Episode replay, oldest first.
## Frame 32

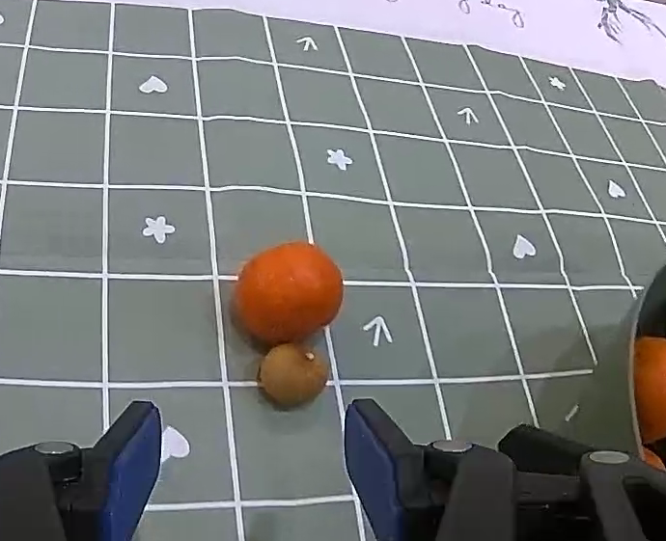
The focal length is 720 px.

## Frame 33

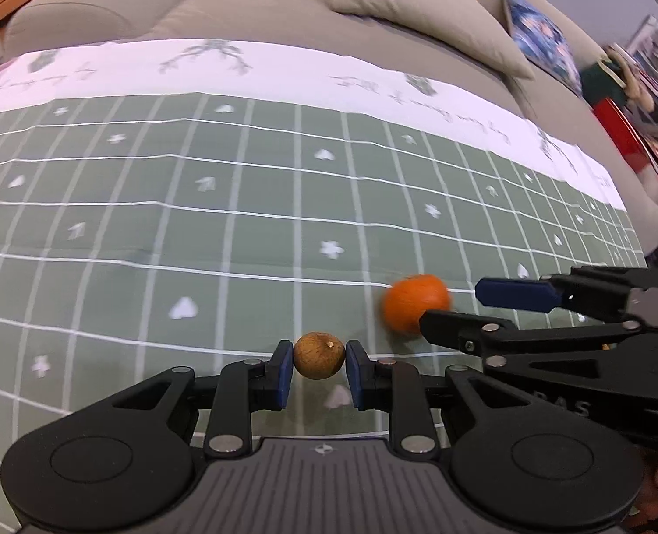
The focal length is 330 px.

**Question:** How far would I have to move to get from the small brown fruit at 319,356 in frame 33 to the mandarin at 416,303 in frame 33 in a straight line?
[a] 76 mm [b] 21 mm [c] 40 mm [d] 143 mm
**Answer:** [a]

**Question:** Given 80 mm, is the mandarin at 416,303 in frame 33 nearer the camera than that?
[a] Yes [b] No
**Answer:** [b]

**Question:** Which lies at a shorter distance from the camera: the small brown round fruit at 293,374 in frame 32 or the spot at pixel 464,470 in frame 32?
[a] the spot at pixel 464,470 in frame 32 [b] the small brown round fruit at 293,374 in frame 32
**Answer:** [a]

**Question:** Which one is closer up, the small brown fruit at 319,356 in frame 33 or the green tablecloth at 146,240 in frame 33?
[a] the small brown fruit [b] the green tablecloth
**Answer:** [a]

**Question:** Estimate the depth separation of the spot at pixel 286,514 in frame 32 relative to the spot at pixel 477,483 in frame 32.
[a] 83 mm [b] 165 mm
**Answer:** [b]

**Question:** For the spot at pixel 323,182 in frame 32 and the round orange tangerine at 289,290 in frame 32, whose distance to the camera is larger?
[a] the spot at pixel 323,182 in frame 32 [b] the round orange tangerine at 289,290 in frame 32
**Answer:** [a]

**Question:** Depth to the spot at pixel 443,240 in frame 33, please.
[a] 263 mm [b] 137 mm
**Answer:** [a]

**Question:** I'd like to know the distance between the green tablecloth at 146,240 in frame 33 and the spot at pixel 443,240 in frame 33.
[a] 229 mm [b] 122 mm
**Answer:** [a]

